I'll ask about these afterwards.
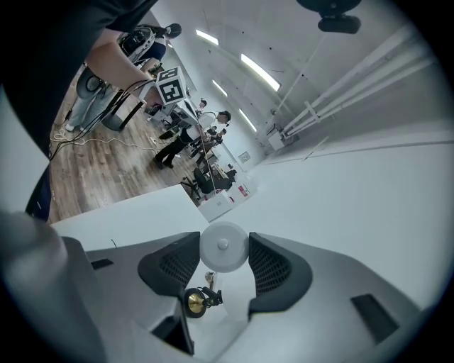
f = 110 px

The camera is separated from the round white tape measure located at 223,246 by 9 cm.
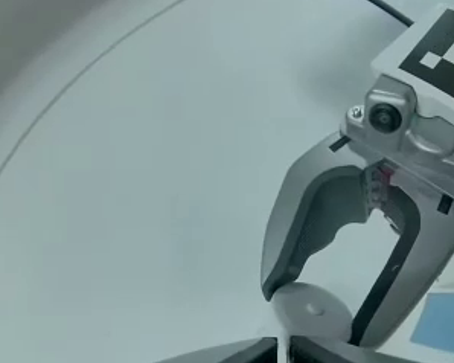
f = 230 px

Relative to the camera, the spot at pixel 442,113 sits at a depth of 8 cm.
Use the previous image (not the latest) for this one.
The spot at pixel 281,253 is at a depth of 6 cm.
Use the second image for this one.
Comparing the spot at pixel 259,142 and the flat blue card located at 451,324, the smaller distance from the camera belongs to the flat blue card located at 451,324.
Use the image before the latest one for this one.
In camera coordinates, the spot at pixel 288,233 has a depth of 51 cm.
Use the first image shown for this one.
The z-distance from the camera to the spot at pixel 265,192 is 131 cm.
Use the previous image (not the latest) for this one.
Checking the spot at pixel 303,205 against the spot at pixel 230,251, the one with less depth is the spot at pixel 230,251.
